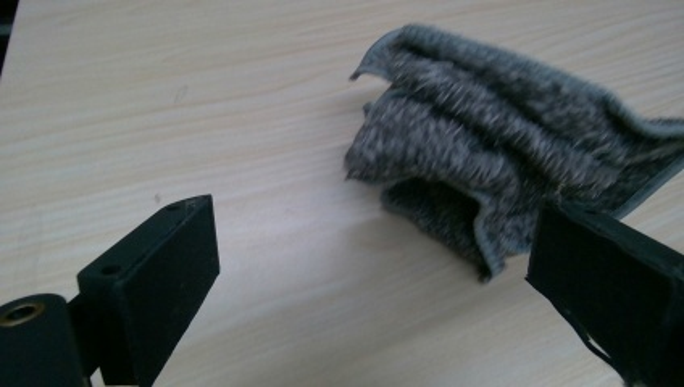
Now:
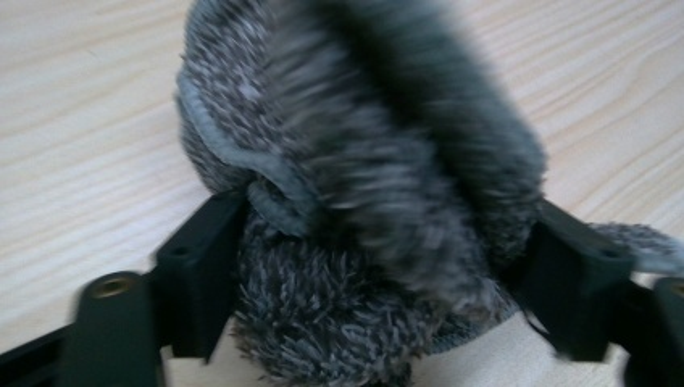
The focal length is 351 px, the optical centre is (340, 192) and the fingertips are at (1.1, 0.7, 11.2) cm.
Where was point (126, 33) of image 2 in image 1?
[318, 47]
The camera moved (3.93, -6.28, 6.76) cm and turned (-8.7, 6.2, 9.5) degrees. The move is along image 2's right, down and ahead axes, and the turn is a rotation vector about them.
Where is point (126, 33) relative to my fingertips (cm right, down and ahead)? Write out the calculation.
Same point in image 1: (318, 47)
Lens distortion: small
With the camera's turn undone = (318, 47) rotated by (8.7, -6.2, -9.5) degrees = (245, -13)
Disparity in x = 245 - 126 = 119 px
Pixels from centre = 245 - 340 = -95 px
Depth = (focal length · move right - pixels from centre · move ahead) / disparity = (351 · 3.93 - (-95) · 6.76) / 119 = (1379.43 - (-642.2)) / 119 = 2021.63 / 119 = 17.0 cm
Right of the camera ≈ -10.5 cm
Down from the camera ≈ -7.9 cm
From the fingertips = (right, down, depth) - fingertips = (-10.5, -7.9, 17.0) - (1.1, 0.7, 11.2) = (-11.6, -8.6, 5.8) cm
Between the fingers? no
